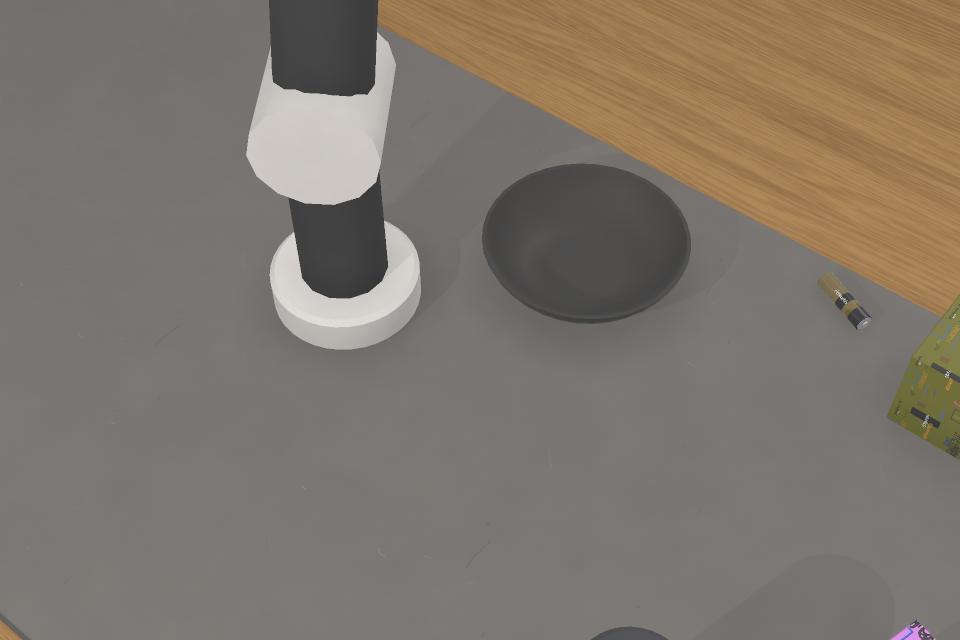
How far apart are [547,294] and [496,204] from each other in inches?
3.19

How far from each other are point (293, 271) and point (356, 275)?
0.198 ft

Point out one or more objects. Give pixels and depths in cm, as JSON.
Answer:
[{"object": "battery", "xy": [844, 301], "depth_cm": 99.2}]

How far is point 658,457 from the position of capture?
3.024ft

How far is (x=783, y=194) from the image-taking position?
2.079 m

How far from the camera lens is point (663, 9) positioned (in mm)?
2368

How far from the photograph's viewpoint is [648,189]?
1.033 m

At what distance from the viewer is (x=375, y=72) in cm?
85.1

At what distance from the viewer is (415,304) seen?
0.996 meters

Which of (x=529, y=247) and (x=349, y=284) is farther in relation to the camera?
(x=529, y=247)

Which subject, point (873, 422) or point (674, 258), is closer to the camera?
point (873, 422)

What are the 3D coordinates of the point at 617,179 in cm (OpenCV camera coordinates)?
(11.0, -11.2, 104.5)

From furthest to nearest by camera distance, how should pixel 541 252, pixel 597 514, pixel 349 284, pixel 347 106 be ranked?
pixel 541 252
pixel 349 284
pixel 597 514
pixel 347 106

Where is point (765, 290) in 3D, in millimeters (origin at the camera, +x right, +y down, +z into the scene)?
(221, -23, 1016)

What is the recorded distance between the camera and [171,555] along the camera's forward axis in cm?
87.6

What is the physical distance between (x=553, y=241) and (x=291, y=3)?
0.349 metres

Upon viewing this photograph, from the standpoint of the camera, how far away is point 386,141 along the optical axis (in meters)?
1.122

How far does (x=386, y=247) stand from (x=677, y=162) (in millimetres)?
1235
